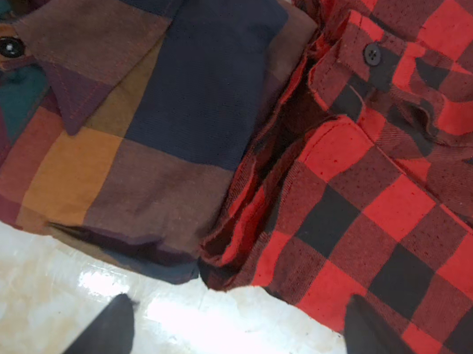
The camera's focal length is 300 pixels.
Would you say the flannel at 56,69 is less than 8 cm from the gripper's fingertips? No
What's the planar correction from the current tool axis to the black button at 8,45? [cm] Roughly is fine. 12 cm to the left, 6 cm up
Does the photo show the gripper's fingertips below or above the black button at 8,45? Below
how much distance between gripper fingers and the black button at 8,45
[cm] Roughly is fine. Roughly 17 cm
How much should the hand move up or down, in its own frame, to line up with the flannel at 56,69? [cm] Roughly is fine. 5 cm up
